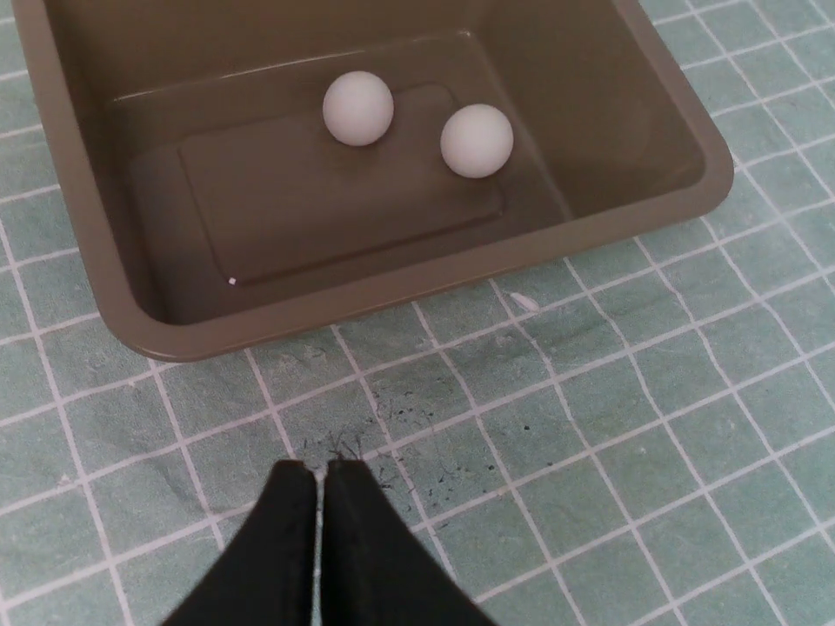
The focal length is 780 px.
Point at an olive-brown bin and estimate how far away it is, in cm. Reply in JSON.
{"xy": [75, 218], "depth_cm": 31.7}
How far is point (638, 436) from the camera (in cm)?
40.8
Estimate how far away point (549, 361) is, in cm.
41.6
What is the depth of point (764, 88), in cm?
52.9
